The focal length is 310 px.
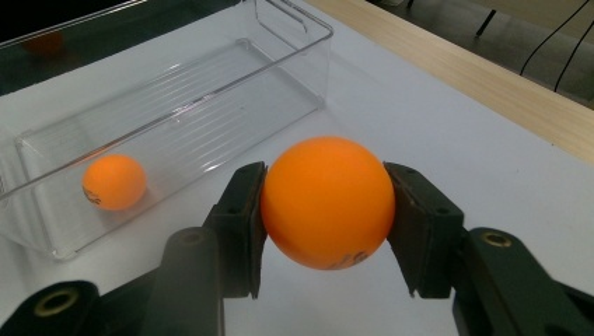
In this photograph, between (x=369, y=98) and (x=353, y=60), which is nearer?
(x=369, y=98)

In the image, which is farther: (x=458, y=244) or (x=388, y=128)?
(x=388, y=128)

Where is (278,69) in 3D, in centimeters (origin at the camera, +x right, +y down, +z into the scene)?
(-1.3, -7.1, 21.9)

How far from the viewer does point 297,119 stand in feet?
0.942

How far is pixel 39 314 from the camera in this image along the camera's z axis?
51 millimetres

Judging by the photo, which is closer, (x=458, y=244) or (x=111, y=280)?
(x=458, y=244)

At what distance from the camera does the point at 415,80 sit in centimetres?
31.3

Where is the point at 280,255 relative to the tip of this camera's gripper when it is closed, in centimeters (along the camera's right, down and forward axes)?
(-2.0, 5.4, 9.8)

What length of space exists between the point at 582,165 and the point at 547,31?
1.708m

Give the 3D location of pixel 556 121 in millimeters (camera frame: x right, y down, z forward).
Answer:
(261, -46, 303)

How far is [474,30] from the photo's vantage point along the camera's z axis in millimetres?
1516

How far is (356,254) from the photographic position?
3.16 inches

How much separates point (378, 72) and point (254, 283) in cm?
29.6

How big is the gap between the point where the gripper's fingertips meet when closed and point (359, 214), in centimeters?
3.6

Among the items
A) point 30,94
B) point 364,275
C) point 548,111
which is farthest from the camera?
point 548,111

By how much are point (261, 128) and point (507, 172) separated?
0.671 feet

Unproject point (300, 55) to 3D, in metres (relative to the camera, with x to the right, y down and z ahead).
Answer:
(0.003, -0.081, 0.220)

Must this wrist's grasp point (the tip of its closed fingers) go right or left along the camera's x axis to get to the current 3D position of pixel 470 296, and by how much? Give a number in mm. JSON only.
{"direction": "right", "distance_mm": 29}

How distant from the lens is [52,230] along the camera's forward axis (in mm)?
222

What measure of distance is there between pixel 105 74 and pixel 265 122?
0.170 m

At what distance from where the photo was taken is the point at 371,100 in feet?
0.981

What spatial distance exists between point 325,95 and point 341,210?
22.2 centimetres

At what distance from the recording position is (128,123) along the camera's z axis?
28.9 centimetres

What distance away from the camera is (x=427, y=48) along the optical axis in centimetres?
38.2

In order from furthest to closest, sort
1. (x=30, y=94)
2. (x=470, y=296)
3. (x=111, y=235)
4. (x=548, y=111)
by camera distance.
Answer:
(x=548, y=111) → (x=30, y=94) → (x=111, y=235) → (x=470, y=296)

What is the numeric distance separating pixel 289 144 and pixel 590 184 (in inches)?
9.40

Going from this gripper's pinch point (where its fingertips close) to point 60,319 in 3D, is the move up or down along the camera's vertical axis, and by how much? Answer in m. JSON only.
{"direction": "down", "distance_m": 0.019}
